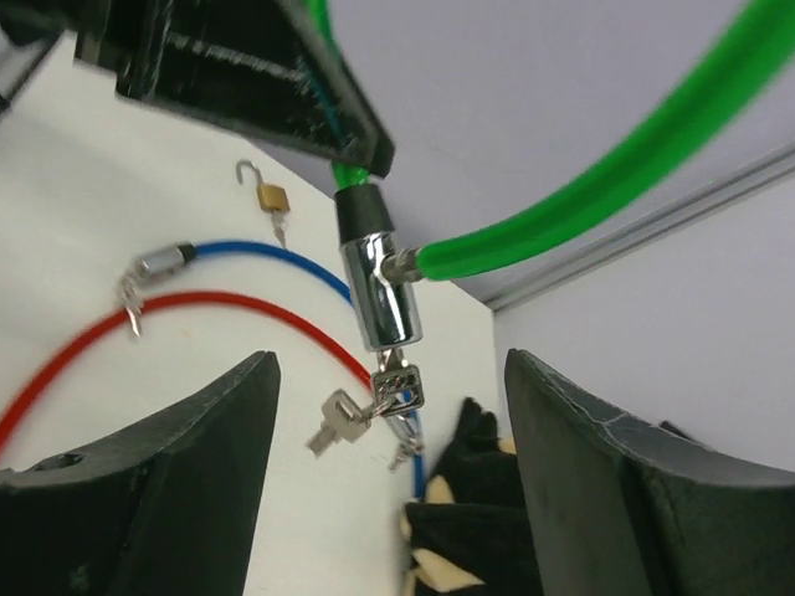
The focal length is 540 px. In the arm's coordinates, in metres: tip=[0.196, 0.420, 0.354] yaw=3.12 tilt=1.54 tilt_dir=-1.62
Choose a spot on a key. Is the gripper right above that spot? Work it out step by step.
Key: pixel (395, 379)
Spot straight below the gripper: (11, 548)
Error right in the image ≈ 0.026 m
Error up in the image ≈ 0.013 m
Image right, in the arm's axes = (cos(yaw), sin(yaw)) = (cos(3.12), sin(3.12)) = (-1.000, 0.022)
Image up, in the arm's axes = (-sin(yaw), cos(yaw)) = (-0.022, -1.000)
Move = error right * image right + error up * image up = 0.026 * (-1.000, 0.022) + 0.013 * (-0.022, -1.000) = (-0.026, -0.012) m
New position = tip + move = (0.196, 0.420) + (-0.026, -0.012) = (0.170, 0.408) m
Length of the move = sqrt((-0.026)^2 + (-0.012)^2) = 0.029 m
Lined up (within 0.02 m)? 0.029 >= 0.02, so no
